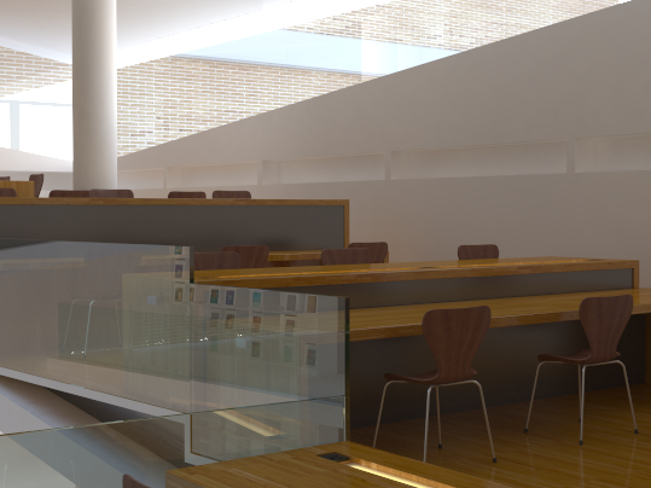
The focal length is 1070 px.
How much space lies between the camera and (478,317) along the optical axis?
15.1ft

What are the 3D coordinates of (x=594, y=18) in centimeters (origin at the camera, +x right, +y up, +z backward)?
(197, 164, -770)

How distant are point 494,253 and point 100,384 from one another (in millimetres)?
3119

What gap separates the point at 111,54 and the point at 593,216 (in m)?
5.31

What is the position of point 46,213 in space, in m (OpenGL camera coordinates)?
(-1.91, 0.21, -7.47)

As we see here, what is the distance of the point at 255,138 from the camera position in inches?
455

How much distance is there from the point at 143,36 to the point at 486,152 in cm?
595

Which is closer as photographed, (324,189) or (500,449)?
(500,449)

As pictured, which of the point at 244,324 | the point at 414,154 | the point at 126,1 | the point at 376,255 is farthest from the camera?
the point at 126,1

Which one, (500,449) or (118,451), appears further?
(500,449)

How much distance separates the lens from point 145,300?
17.1 ft

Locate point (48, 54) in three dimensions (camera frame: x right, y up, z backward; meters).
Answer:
(-3.80, 2.61, -14.95)

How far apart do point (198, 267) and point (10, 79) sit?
9431 mm

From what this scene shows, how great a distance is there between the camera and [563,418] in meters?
5.63

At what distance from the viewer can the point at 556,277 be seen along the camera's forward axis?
250 inches

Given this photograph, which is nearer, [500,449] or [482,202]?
[500,449]

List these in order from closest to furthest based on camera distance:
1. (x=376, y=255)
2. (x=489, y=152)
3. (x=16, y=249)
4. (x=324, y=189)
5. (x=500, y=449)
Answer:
(x=500, y=449) < (x=16, y=249) < (x=376, y=255) < (x=489, y=152) < (x=324, y=189)

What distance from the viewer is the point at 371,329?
4.56m

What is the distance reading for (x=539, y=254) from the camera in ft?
26.9

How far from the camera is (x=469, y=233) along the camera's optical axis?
8849mm

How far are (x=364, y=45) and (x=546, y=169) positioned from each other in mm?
2582

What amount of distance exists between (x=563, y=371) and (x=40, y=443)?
3660 mm

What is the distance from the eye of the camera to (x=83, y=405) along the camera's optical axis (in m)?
6.23
